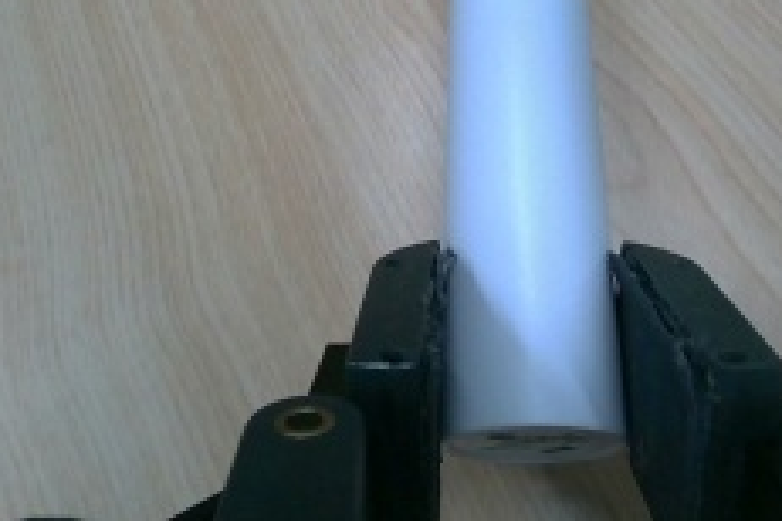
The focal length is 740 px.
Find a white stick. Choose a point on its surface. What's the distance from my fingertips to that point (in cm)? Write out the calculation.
Where the fingertips would meet: at (524, 299), depth ≈ 11.2 cm
White stick: at (533, 377), depth ≈ 8.5 cm
Forward = object depth − fingertip depth = 8.5 − 11.2 = -2.7 cm
Right of the fingertips ≈ -0.1 cm
Down from the fingertips ≈ 0.7 cm
Total distance = √(forward² + right² + down²) = √((-2.7)² + (-0.1)² + 0.7²) = 2.8 cm
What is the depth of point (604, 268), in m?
0.094
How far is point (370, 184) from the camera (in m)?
0.137
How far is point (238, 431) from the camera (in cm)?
12.1
